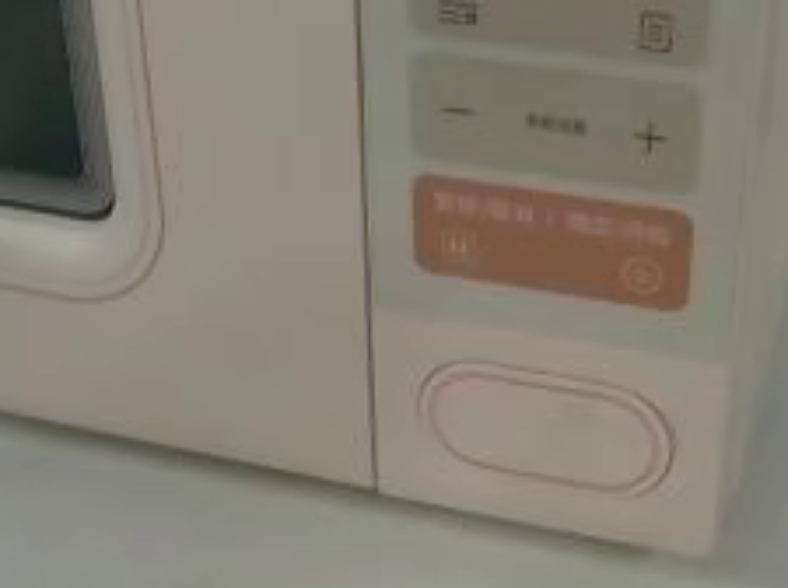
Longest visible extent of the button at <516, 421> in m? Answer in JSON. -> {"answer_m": 0.056}
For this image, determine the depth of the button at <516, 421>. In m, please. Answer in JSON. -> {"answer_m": 0.304}
